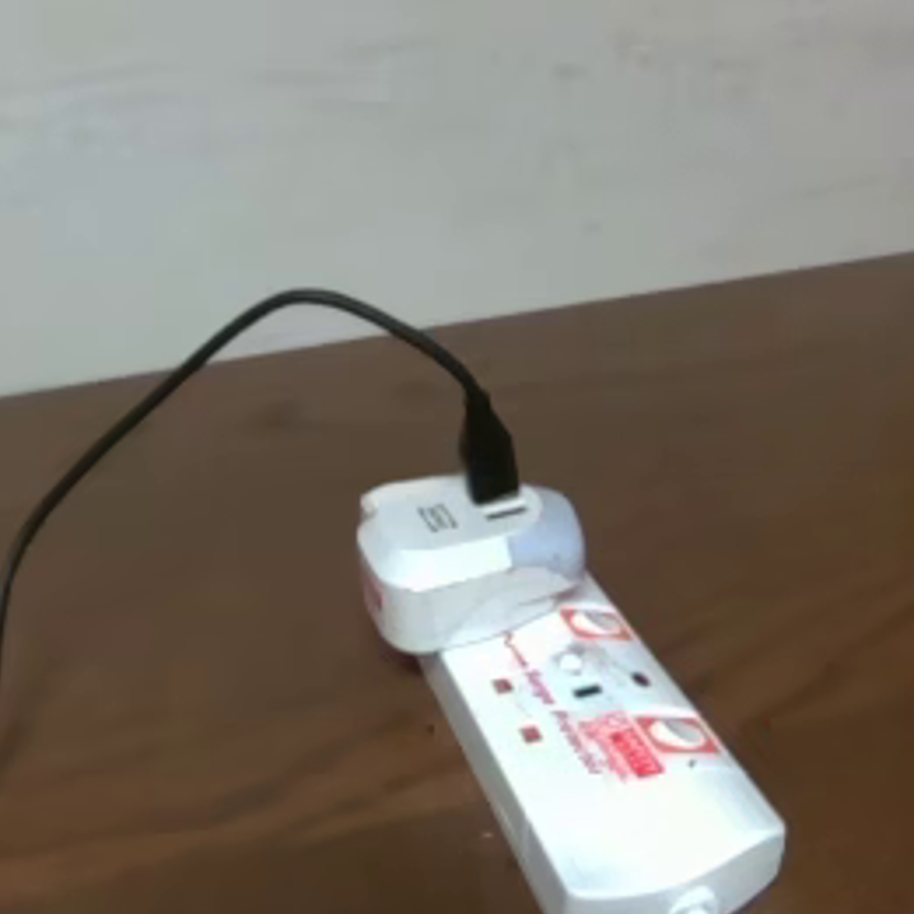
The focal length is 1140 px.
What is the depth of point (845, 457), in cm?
48.9
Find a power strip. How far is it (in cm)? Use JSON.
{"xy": [639, 821], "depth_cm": 28.6}
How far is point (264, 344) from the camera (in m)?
0.636
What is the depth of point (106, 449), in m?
0.542
